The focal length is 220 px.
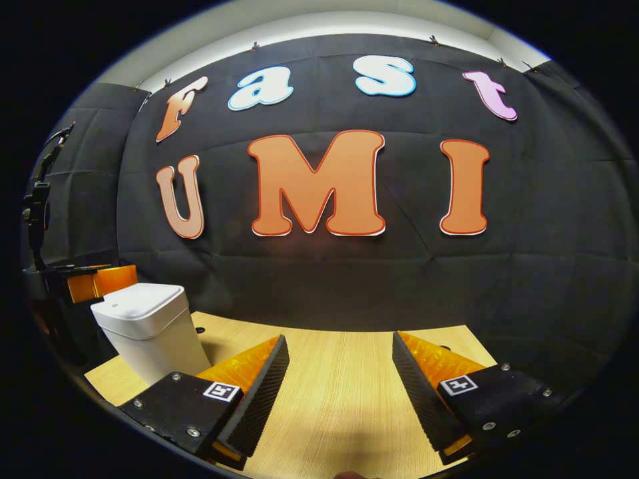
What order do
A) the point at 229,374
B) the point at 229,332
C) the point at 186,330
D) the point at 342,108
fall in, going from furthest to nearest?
1. the point at 229,332
2. the point at 342,108
3. the point at 186,330
4. the point at 229,374

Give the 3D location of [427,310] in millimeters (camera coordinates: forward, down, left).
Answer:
(560, 248, -333)

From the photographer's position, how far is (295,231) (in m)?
0.571

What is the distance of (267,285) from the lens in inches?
25.14

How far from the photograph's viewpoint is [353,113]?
1.541 ft

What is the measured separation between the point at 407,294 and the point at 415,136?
19.73 inches

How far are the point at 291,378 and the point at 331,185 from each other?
0.569m

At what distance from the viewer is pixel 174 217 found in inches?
25.40

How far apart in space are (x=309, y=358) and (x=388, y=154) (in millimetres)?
659

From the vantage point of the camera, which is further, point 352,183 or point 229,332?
point 229,332

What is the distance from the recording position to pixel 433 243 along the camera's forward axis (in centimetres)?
50.7

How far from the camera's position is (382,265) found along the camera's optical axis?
550mm

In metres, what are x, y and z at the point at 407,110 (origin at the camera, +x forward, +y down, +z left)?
(0.436, -0.401, -0.229)

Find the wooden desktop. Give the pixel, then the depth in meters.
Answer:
(337,392), 0.368 meters

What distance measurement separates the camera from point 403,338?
0.123 metres

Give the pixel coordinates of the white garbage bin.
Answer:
(148, 326)

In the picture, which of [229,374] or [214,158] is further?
[214,158]

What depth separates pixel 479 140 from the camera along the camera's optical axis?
40.4cm

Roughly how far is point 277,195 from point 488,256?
0.643m
